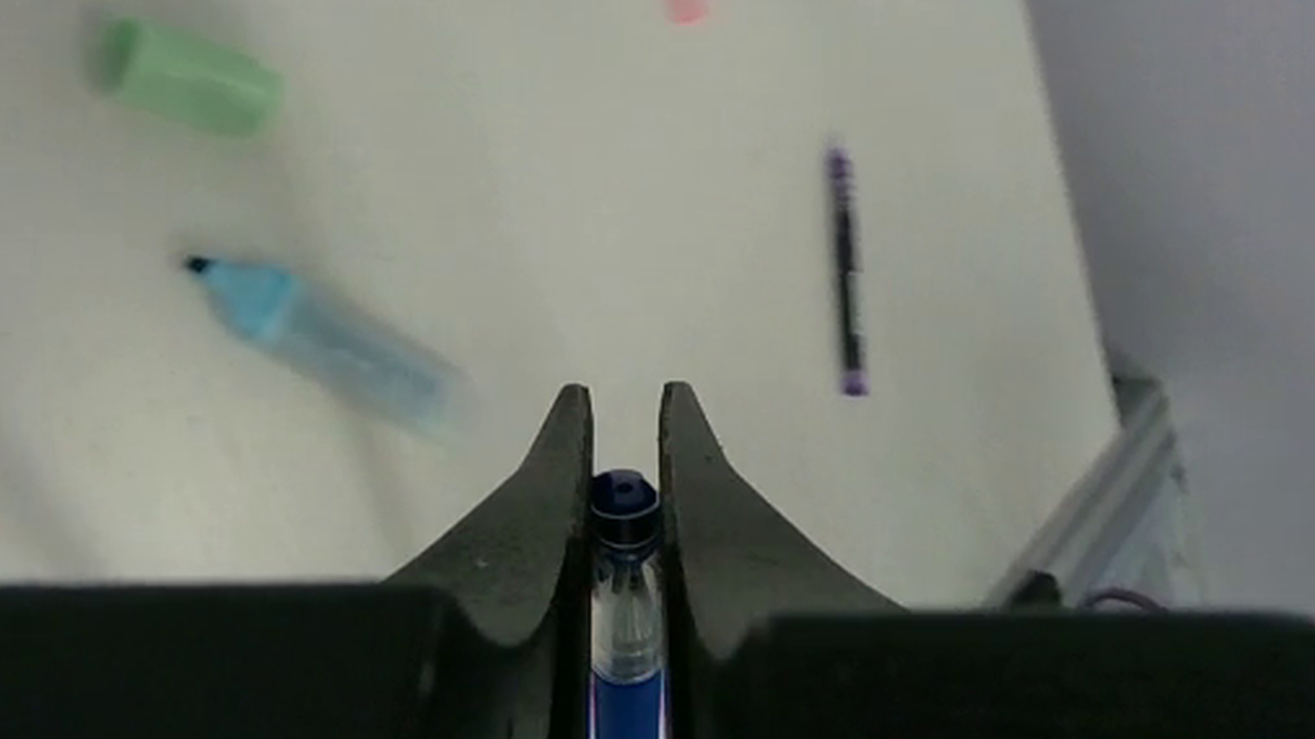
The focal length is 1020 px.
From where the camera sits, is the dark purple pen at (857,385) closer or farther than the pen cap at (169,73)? farther
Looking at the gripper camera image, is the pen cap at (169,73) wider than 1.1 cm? Yes.
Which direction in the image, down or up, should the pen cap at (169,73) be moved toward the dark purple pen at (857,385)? down
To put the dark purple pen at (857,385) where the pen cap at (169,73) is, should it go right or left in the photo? left
